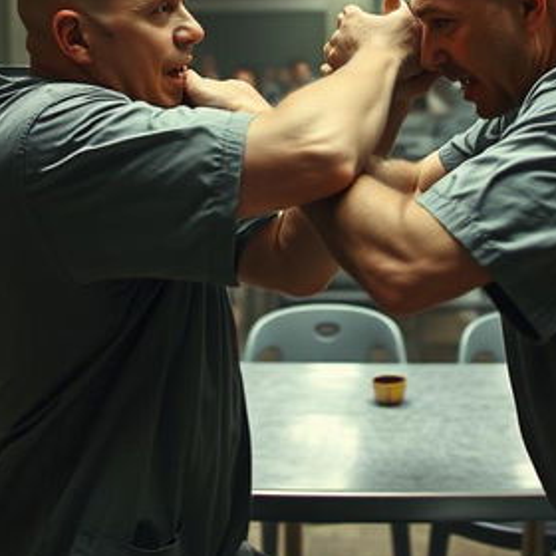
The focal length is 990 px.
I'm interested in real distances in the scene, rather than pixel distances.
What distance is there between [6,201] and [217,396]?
44 cm

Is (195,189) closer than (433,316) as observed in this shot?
Yes

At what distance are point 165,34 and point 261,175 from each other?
355 millimetres

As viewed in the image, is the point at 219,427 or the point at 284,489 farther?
the point at 284,489

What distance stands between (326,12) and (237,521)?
12557mm

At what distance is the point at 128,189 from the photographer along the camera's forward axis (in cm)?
124

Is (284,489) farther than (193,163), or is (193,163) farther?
(284,489)

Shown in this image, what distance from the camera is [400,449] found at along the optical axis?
220 centimetres

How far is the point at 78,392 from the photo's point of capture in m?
1.40

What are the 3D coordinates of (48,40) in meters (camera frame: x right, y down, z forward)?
(-0.34, -0.35, 1.45)

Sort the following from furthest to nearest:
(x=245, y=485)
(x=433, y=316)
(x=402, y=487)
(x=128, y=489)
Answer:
(x=433, y=316) > (x=402, y=487) > (x=245, y=485) > (x=128, y=489)

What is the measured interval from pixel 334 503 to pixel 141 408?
69cm

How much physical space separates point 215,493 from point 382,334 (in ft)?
5.42

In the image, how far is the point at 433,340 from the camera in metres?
5.43

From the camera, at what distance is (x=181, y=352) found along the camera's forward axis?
1464mm

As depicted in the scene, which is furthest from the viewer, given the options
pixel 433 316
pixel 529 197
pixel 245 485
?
pixel 433 316

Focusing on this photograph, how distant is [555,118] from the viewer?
3.73 ft

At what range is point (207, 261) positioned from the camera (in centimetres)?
124

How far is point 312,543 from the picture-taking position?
3502mm

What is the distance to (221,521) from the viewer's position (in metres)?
1.60

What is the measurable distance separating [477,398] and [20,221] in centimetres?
153

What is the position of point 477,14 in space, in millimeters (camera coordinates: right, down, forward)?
(271, -356, 1305)

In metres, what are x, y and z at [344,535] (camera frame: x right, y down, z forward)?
(0.24, 0.88, 3.55)
